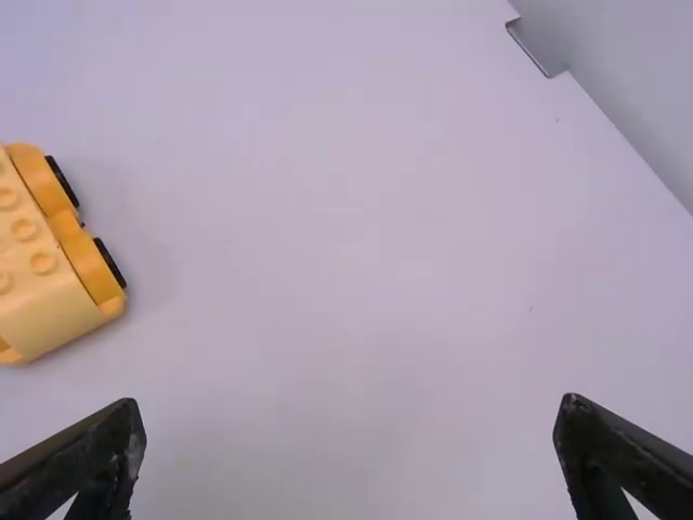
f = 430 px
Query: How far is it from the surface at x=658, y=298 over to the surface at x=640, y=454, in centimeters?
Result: Roughly 31.0cm.
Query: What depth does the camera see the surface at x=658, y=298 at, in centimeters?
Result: About 31.6cm from the camera.
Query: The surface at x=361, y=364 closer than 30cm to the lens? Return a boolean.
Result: true
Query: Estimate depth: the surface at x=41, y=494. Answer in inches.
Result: The depth is 2.6in.
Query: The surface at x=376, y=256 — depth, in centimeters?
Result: The camera is 25.6cm from the surface at x=376, y=256.
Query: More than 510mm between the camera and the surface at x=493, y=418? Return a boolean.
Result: false
